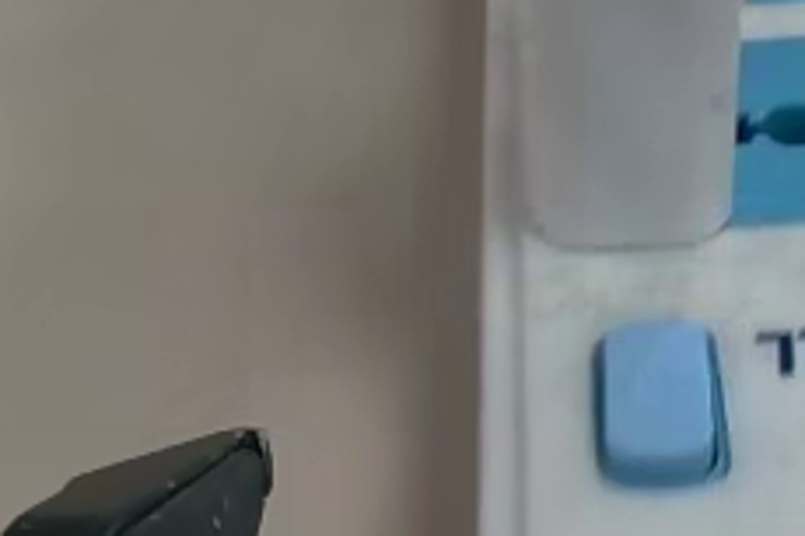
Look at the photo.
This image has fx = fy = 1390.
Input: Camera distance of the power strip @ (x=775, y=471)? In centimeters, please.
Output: 13.3
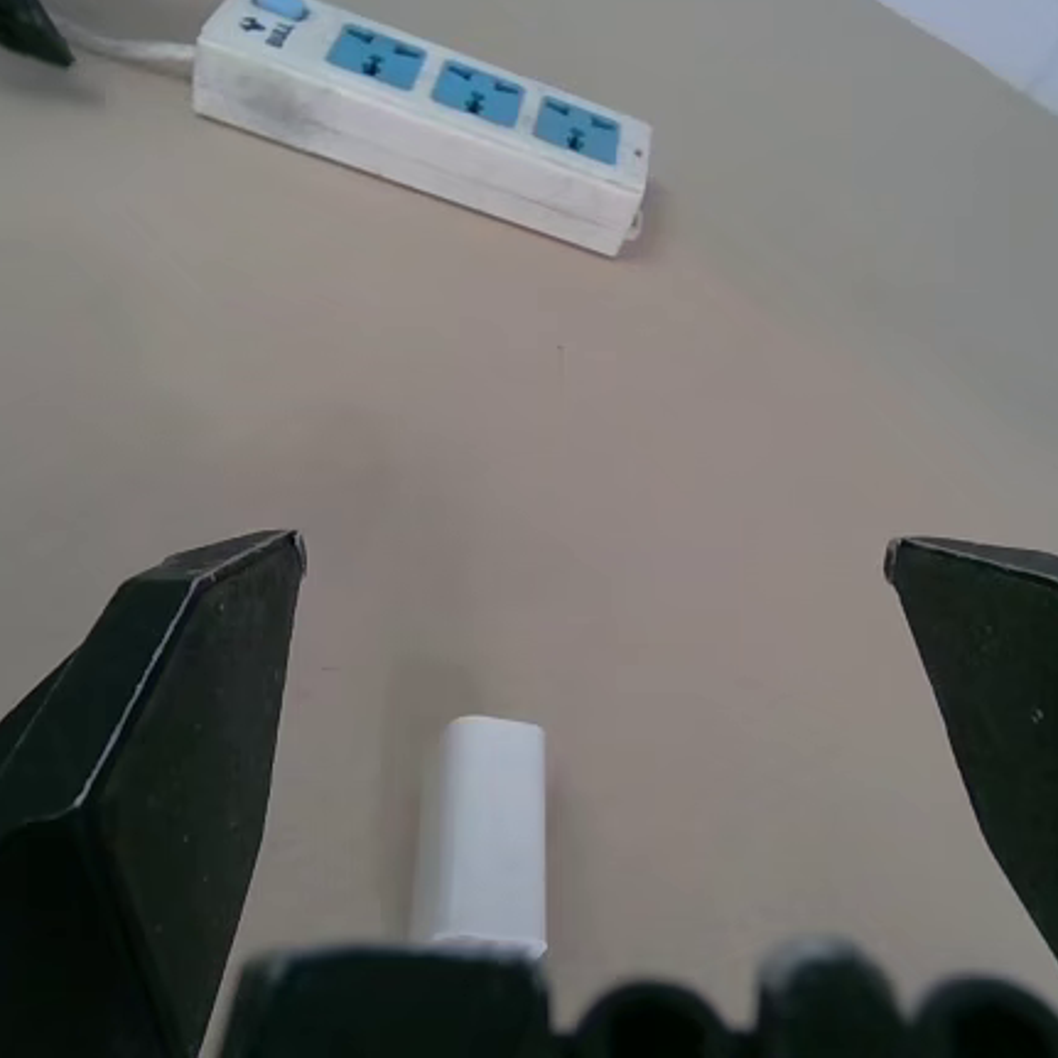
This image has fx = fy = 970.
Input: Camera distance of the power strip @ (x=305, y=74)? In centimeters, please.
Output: 33.5
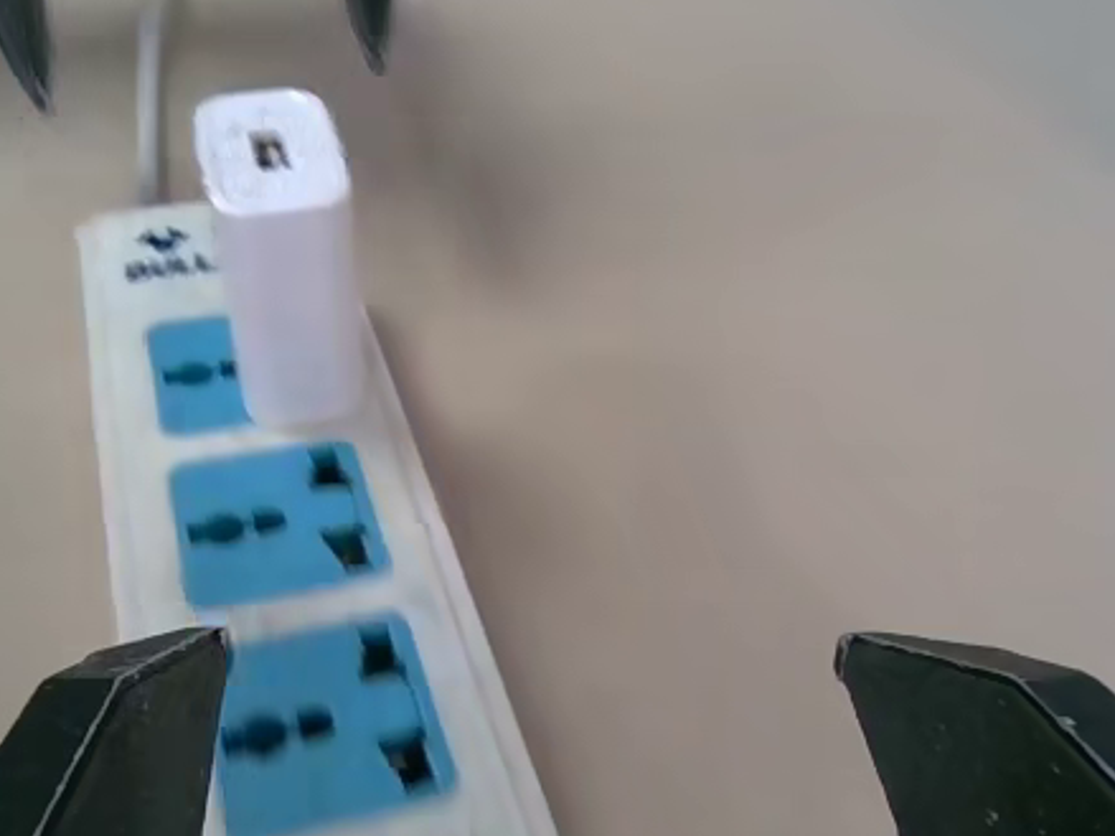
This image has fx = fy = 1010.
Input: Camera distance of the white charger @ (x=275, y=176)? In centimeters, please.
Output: 16.9
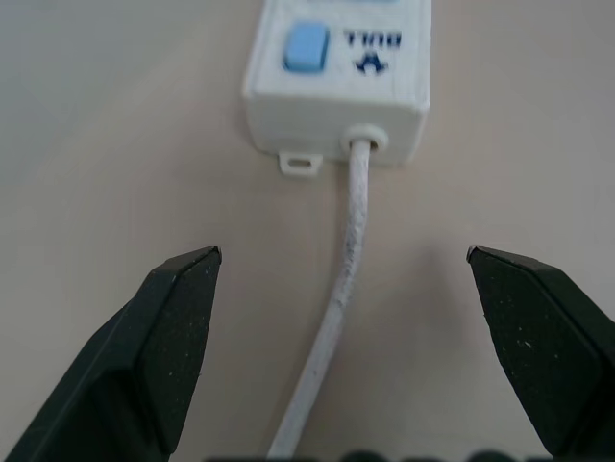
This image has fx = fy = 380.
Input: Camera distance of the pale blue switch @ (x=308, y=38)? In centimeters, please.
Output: 12.4
